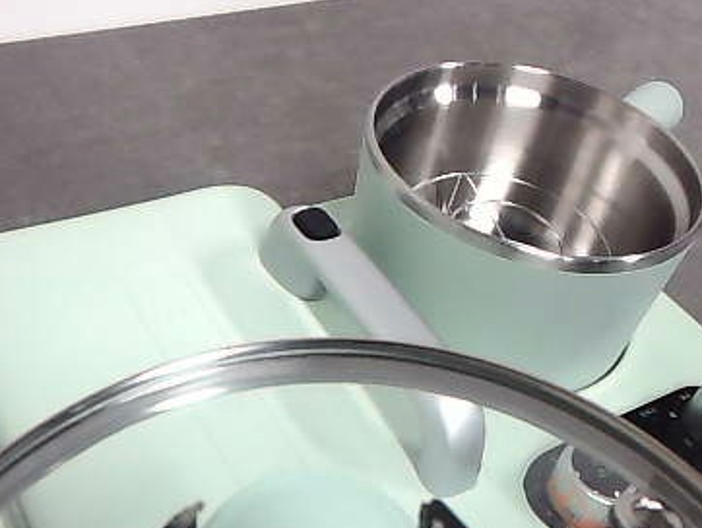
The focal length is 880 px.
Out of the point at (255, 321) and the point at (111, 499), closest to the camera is the point at (111, 499).
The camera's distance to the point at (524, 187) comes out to 18.7 in.
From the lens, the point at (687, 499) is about 6.0 in away.
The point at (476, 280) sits 14.6 in from the camera.
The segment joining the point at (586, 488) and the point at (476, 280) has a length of 3.8 in.
